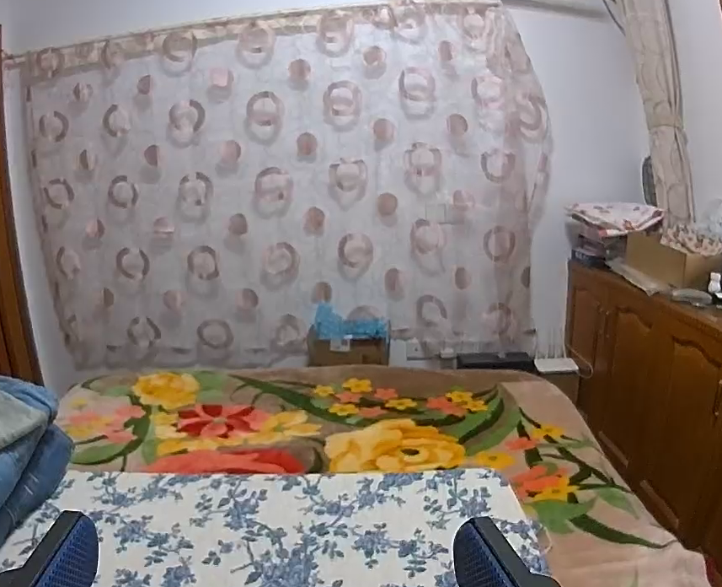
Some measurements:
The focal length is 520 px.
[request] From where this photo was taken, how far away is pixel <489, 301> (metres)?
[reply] 2.21m
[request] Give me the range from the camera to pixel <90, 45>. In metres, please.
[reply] 1.93m
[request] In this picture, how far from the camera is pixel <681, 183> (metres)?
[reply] 1.78m
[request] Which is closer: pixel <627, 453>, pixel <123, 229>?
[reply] pixel <627, 453>
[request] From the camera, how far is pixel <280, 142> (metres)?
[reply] 2.09m
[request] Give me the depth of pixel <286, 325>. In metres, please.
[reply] 2.24m
